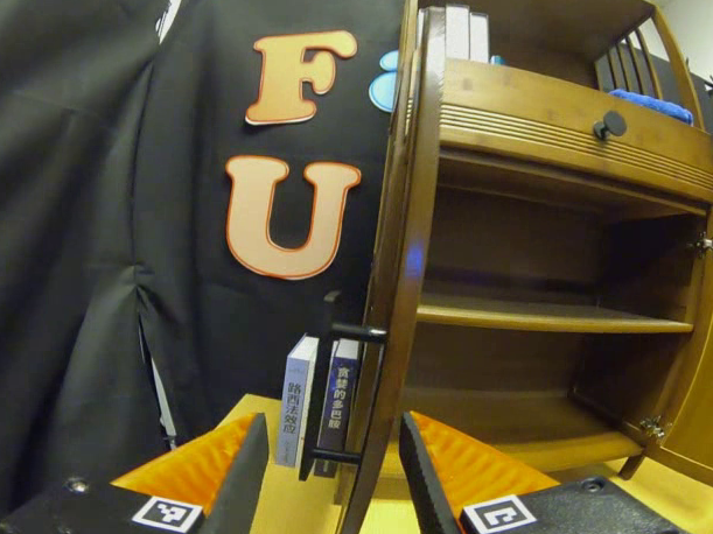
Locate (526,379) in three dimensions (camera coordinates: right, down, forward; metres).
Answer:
(0.413, 0.317, 0.805)

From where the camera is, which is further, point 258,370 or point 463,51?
point 258,370

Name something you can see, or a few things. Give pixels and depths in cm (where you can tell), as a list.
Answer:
- dark bar handle (317, 395)
- shoe cabinet (563, 161): 41.4 cm

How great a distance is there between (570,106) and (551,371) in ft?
2.274

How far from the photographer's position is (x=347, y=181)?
83.6 centimetres

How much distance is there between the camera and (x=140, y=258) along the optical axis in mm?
819

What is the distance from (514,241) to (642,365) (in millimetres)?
423

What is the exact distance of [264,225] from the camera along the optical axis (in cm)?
86.1

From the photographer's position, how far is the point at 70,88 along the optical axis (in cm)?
50.3

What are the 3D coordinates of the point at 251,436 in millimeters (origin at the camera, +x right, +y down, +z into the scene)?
(-37, 72, 121)

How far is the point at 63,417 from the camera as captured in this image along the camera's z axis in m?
0.545

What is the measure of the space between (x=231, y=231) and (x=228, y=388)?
1.624 feet

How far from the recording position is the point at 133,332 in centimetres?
79.0

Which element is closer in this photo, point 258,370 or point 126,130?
point 126,130

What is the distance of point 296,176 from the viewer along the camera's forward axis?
84.1cm

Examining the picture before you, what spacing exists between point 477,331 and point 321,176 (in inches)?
21.13

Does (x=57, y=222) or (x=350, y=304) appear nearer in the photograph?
(x=57, y=222)

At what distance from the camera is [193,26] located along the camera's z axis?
2.665ft
